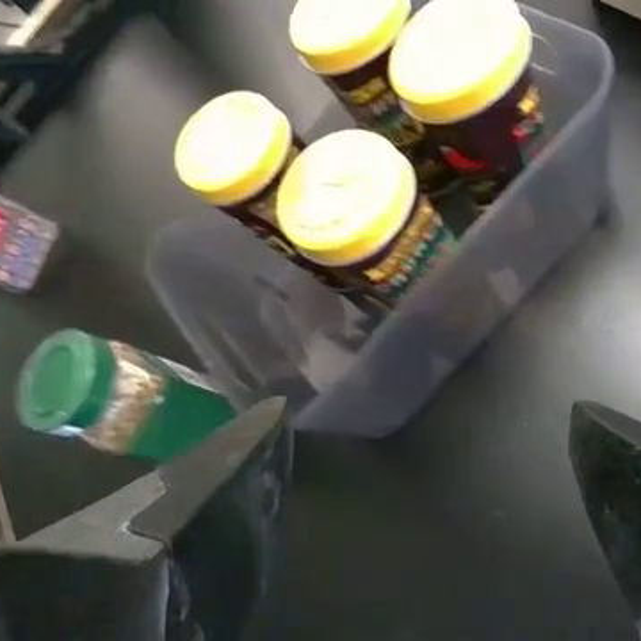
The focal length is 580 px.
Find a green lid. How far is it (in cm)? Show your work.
Position in the image: (70, 367)
Opposite edges: (58, 428), (74, 330)
Size in pixels = √((74 − 58)² + (428 − 330)²) = 99 px
Real size ≈ 4.2 cm
Distance from the camera = focal length × real size ÷ size in pixels = 580 × 4.2 ÷ 99 = 24.6 cm
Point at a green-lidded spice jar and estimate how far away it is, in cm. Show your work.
Position in the image: (109, 394)
Opposite edges: (110, 451), (139, 350)
Size in pixels = √((139 − 110)² + (451 − 350)²) = 105 px
Real size ≈ 4.6 cm
Distance from the camera = focal length × real size ÷ size in pixels = 580 × 4.6 ÷ 105 = 25.4 cm
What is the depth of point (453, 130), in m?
0.204
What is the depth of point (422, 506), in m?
0.261
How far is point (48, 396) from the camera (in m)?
0.241
